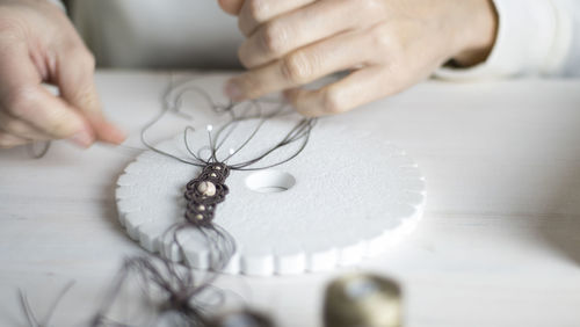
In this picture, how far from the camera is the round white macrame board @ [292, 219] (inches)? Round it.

15

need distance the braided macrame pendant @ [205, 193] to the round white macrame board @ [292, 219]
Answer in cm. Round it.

4

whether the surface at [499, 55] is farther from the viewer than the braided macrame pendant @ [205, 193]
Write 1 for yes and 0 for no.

1

